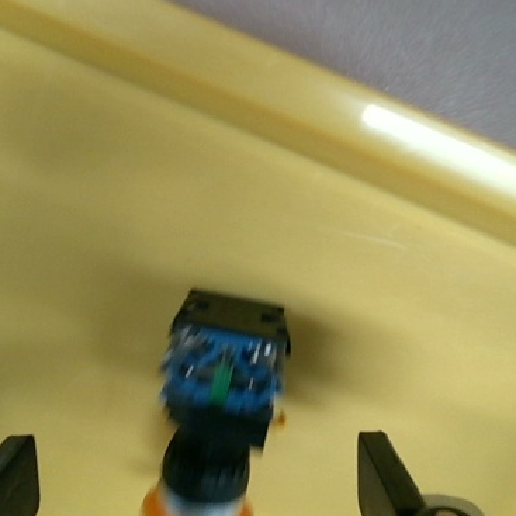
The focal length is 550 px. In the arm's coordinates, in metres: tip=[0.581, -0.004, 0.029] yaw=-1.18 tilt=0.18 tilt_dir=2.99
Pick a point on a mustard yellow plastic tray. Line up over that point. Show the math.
Mustard yellow plastic tray: at (82, 152)
Where the gripper would land: (198, 440)
Error right in the image ≈ -0.039 m
Error up in the image ≈ 0.084 m
Image right, in the arm's axes = (cos(yaw), sin(yaw)) = (cos(-1.18), sin(-1.18)) = (0.381, -0.925)
Image up, in the arm's axes = (-sin(yaw), cos(yaw)) = (0.925, 0.381)
Move = error right × image right + error up × image up = -0.039 × (0.381, -0.925) + 0.084 × (0.925, 0.381) = (0.063, 0.068) m
New position = tip + move = (0.581, -0.004) + (0.063, 0.068) = (0.644, 0.064) m
Length of the move = √(0.063² + 0.068²) = 0.093 m
Already lined up (within 0.02 m)? 0.093 ≥ 0.02, so no
